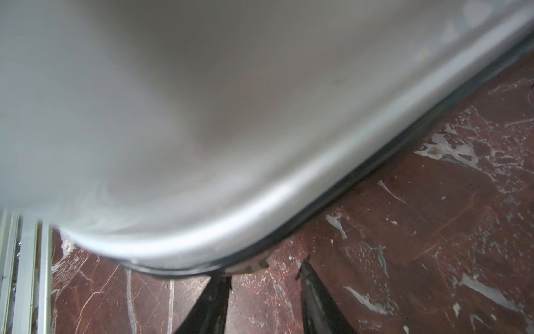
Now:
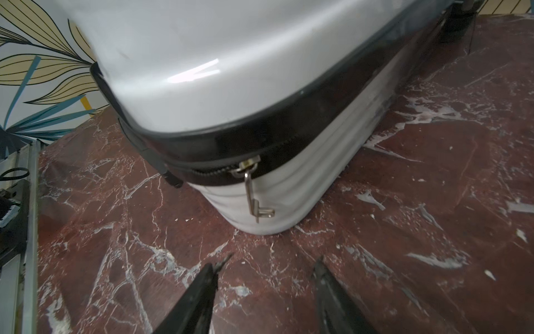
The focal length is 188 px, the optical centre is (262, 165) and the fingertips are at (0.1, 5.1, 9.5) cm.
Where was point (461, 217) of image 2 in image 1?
[411, 272]
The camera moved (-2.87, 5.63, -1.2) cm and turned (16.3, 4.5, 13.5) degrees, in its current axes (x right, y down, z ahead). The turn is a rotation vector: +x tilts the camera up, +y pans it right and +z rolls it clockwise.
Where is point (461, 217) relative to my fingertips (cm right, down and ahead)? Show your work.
Match in image 1: (411, 272)
Lens distortion: small
Corrected for the turn = (411, 272) rotated by (-16.3, -4.5, -13.5) degrees = (444, 301)
Disparity in y = 301 - 217 = 84 px
Pixels from centre = 301 - 165 = 136 px
Depth = (focal length × move down - pixels from centre × move ahead) / disparity = (188 × 5.63 - 136 × (-1.2)) / 84 = (1058.44 - (-163.2)) / 84 = 1221.64 / 84 = 14.5 cm
Right of the camera ≈ 15.5 cm
Down from the camera ≈ 3.8 cm
From the fingertips = (right, down, depth) - fingertips = (15.5, 3.8, 14.5) - (0.1, 5.1, 9.5) = (15.4, -1.3, 5.0) cm
If I closed now, would that point be between the fingertips? no
